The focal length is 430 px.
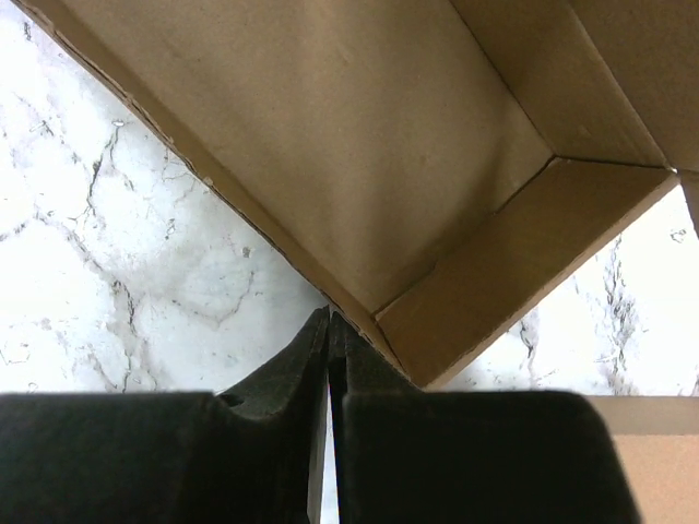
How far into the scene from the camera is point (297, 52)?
0.423ft

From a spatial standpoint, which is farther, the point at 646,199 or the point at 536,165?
the point at 536,165

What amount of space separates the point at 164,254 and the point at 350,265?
0.202ft

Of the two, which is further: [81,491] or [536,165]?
[536,165]

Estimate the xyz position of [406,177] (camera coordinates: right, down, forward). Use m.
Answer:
(0.019, -0.029, 0.145)

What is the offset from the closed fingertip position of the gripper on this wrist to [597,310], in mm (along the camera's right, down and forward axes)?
(113, 2, 34)

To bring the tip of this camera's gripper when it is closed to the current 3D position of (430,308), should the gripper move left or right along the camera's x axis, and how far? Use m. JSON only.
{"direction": "right", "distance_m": 0.033}

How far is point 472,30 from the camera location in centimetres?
13.4

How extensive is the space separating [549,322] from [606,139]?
86 mm

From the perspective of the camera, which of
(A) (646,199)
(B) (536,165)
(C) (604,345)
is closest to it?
(A) (646,199)

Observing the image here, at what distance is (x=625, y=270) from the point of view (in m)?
0.181

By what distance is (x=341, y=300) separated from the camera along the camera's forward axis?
14.1 centimetres

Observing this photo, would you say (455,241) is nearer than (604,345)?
Yes

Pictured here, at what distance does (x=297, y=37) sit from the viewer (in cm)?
12.8

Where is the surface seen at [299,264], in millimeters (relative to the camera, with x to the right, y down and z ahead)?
(-17, 0, 140)

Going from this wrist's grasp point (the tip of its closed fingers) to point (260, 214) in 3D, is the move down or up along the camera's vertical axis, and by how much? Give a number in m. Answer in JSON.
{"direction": "up", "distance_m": 0.034}

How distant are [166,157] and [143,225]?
23mm

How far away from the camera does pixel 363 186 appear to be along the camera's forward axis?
0.143 m

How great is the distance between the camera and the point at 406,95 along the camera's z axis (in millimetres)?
138

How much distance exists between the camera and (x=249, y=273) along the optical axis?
0.147 m

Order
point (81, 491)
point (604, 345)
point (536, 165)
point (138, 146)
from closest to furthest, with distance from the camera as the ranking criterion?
point (81, 491) → point (138, 146) → point (536, 165) → point (604, 345)

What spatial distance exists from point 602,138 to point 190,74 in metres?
0.121

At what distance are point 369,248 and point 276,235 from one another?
32 mm

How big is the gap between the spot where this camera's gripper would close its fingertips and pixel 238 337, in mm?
34

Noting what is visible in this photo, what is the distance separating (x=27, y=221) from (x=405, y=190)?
0.119m

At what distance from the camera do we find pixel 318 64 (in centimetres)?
13.1

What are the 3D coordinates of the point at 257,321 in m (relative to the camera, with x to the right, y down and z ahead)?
(-0.033, 0.020, 0.152)
